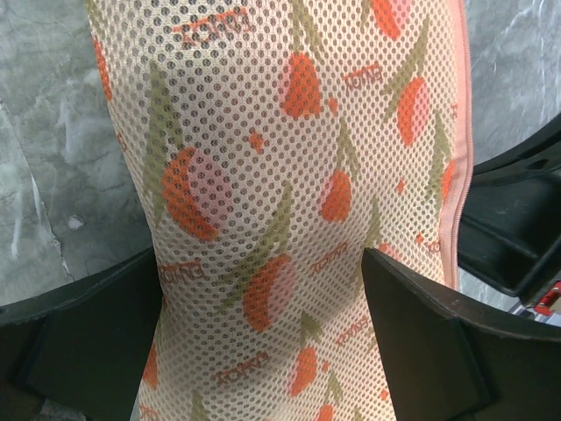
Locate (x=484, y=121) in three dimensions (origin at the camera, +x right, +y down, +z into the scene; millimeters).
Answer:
(177, -79, 293)

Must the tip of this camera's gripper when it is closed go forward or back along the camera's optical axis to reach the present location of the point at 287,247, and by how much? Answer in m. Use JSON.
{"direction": "back", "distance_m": 0.024}

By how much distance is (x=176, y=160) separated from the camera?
0.103m

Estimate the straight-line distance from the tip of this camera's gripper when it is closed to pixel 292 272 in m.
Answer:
0.023

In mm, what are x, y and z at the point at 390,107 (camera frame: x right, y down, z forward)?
(47, -45, 145)

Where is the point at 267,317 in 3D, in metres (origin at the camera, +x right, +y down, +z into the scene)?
(-0.004, 0.039, 0.128)

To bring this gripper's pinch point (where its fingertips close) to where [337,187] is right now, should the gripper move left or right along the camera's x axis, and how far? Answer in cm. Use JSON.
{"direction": "right", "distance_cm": 2.9}

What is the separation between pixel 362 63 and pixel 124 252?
12.4 centimetres

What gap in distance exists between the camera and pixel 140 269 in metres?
0.118

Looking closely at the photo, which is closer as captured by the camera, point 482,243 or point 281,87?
point 281,87

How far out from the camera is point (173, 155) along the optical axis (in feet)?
0.336

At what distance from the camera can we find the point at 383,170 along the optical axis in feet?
0.486

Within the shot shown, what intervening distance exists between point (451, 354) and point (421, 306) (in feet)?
0.055

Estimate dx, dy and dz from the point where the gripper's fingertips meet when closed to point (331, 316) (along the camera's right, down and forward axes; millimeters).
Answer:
(29, 28, 2)

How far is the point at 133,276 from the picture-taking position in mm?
113

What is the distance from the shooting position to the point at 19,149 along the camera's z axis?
4.70 inches

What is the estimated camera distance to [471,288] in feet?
1.107

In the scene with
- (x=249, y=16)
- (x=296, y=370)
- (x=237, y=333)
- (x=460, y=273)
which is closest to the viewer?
(x=249, y=16)

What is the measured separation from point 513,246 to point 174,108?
0.543ft

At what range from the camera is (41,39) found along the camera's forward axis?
117 mm

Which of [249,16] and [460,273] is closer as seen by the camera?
[249,16]

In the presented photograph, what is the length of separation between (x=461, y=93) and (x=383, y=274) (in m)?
0.108

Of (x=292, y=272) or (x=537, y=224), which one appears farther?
(x=537, y=224)

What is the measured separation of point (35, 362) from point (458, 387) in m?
0.086

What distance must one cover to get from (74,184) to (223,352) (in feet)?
0.279

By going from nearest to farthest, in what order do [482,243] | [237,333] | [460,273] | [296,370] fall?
[237,333]
[296,370]
[482,243]
[460,273]

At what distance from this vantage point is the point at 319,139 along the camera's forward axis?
124 mm
